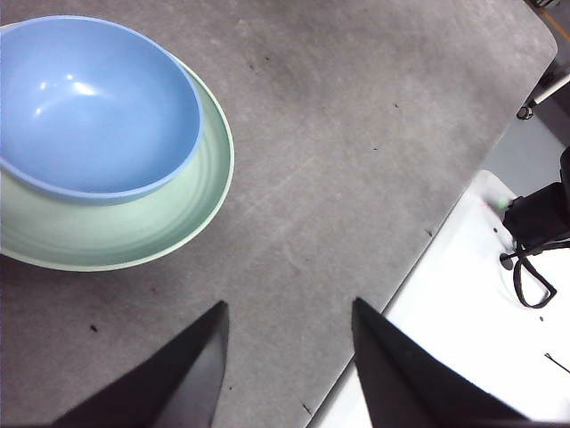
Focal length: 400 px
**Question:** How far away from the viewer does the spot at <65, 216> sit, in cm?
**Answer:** 26.5 cm

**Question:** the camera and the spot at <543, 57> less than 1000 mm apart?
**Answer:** yep

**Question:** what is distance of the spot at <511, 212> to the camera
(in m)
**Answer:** 0.483 m

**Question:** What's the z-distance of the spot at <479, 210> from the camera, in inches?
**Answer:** 18.6 in

